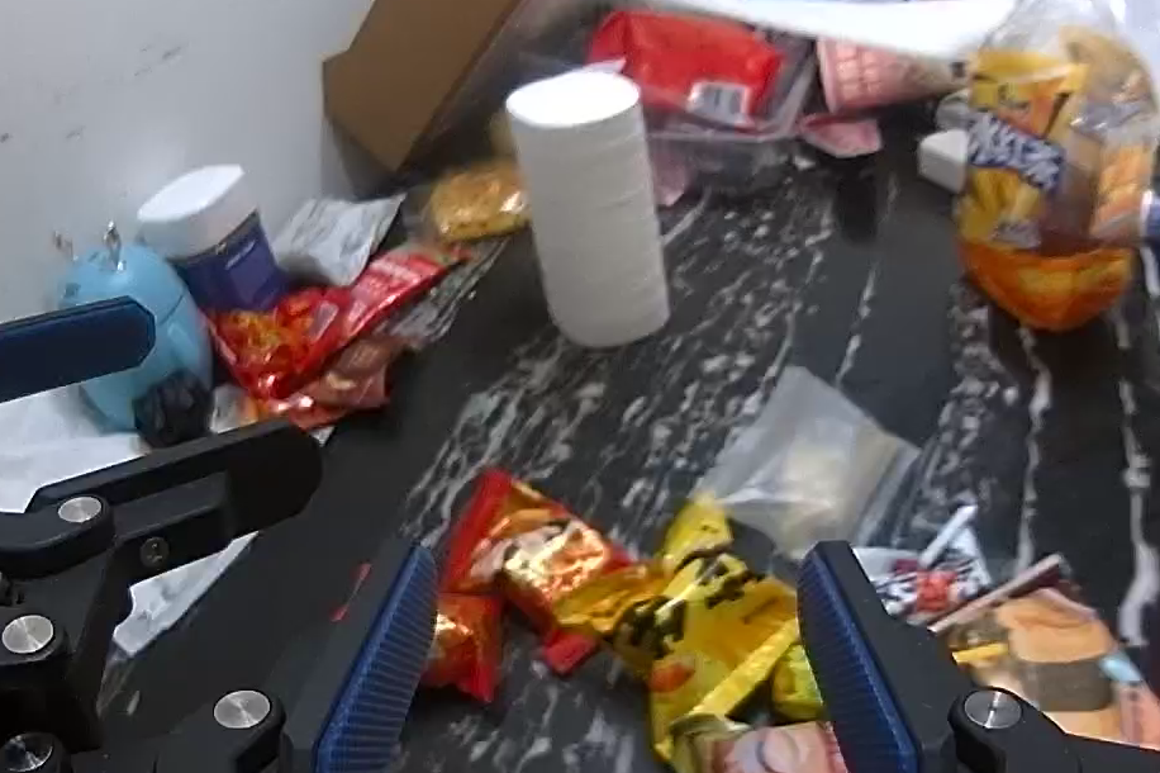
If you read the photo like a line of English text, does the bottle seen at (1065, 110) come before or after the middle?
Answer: After.
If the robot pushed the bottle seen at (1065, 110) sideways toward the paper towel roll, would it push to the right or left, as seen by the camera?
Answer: Left.
